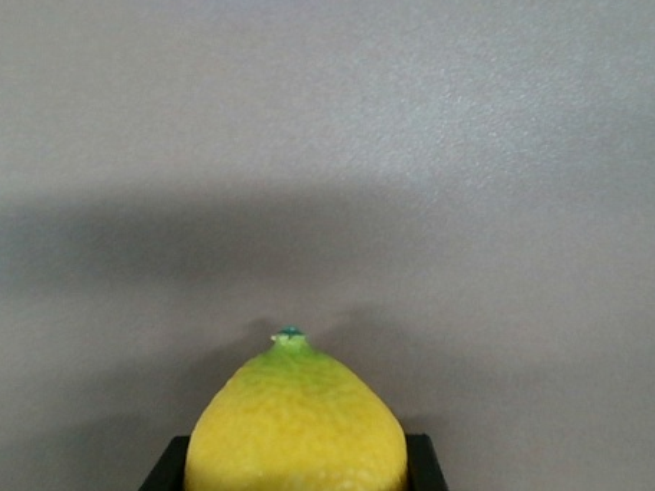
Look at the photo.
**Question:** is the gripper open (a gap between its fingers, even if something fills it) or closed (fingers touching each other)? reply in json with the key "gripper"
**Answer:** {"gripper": "open"}

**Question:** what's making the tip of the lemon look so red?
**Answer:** the tip of the lemon isn't red, it's green.

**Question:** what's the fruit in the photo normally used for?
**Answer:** flavouring food and drinks

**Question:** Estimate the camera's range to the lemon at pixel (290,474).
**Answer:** 119 mm.

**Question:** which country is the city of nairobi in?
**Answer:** nairobi is in kenya.

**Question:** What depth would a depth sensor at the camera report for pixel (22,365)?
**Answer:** 172 mm.

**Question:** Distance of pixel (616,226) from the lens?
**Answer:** 166 mm.

